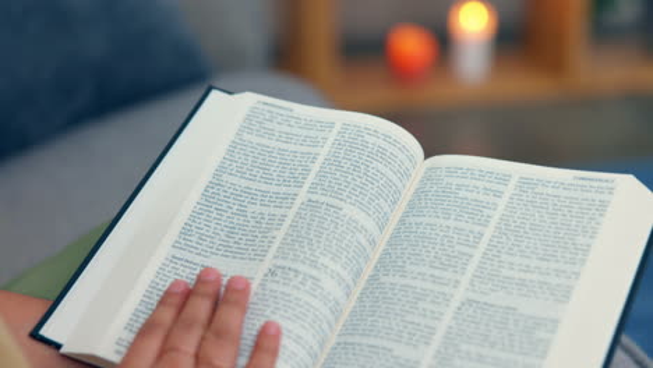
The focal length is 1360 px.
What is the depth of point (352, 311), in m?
1.222
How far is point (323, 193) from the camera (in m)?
1.244
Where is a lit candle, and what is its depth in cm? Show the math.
Position in the image: (410, 52)
Edges: (408, 24), (413, 81)
Size in the image = √((413 - 408)² + (81 - 24)²) = 57 px
True size ≈ 9.0 cm
Depth = focal length · true size / size in the image = 1360 · 9.0 / 57 = 214.7 cm
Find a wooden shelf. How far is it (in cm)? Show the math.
Position in the image: (438, 85)
Edges: (327, 91), (553, 80)
Size in the image = √((553 - 327)² + (91 - 80)²) = 226 px
True size ≈ 35.9 cm
Depth = focal length · true size / size in the image = 1360 · 35.9 / 226 = 216.0 cm
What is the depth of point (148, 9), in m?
1.604
